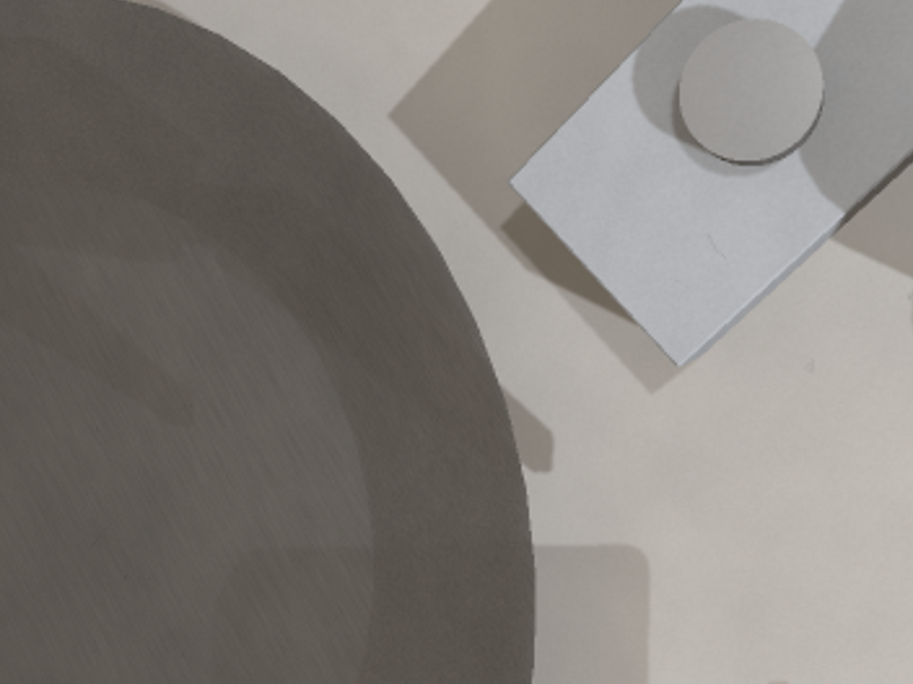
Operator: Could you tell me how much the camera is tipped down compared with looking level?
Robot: 67°
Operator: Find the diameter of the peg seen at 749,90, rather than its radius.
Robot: 24 mm
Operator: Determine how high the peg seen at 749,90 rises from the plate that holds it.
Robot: 8 mm
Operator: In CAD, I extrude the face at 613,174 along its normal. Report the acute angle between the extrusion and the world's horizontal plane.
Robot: 90°
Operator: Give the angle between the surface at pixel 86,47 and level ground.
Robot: 23°
